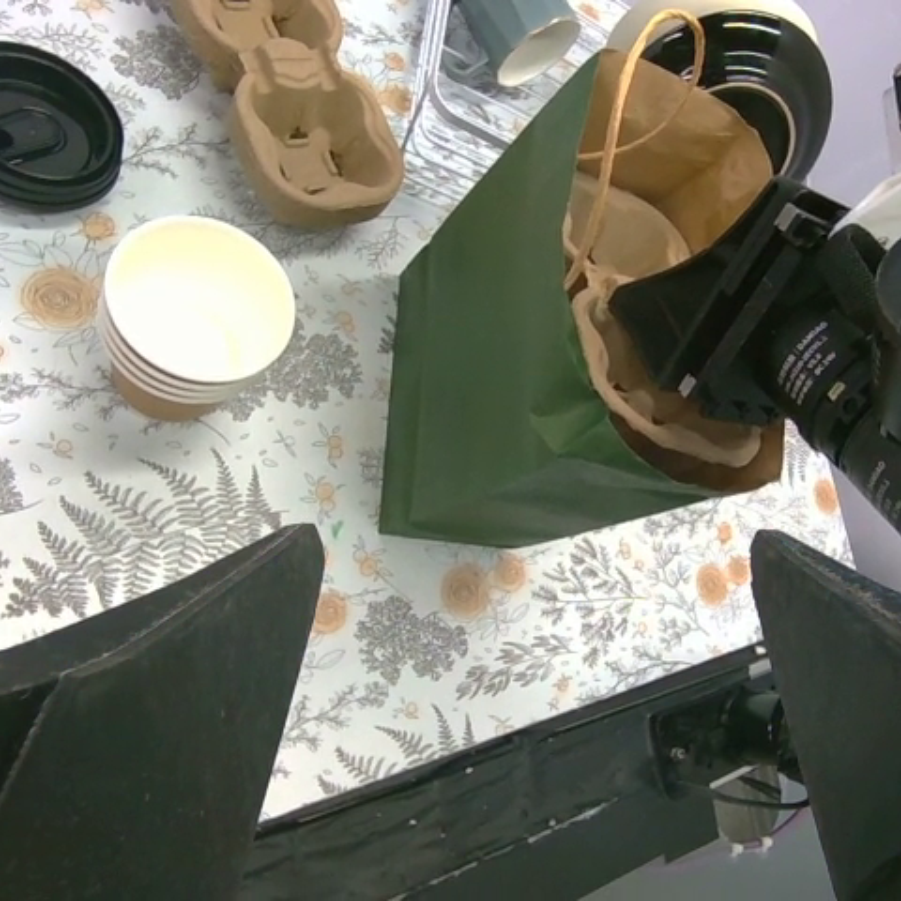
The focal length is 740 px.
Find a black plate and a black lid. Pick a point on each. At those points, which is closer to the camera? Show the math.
Black plate: pixel (766, 70), depth ~ 60.6 cm
Black lid: pixel (36, 126), depth ~ 43.2 cm
Depths: 43.2 < 60.6
Closer to the camera: black lid
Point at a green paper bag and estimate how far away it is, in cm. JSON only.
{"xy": [507, 455], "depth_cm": 38.0}
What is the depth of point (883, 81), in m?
0.801
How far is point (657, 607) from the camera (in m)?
0.652
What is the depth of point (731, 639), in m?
0.693
